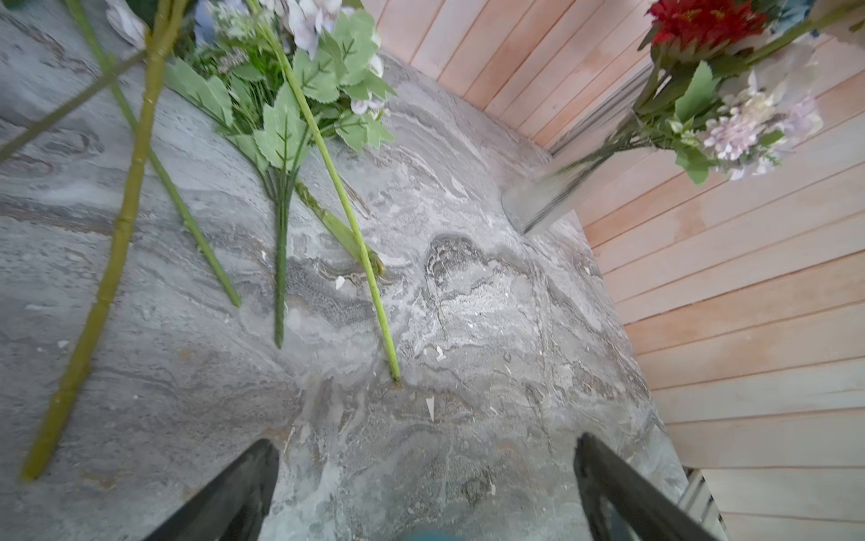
Coming at the green stem @ (232, 294) from the side opposite the red bloom @ (710, 21): is that the right or left in the camera image?
A. left
B. right
Answer: A.
In photo terms, if a rope tied to the red bloom @ (710, 21) is pulled leftwards, does the red bloom @ (710, 21) move toward the centre or away from the centre?
A. away from the centre
B. toward the centre
Answer: B.
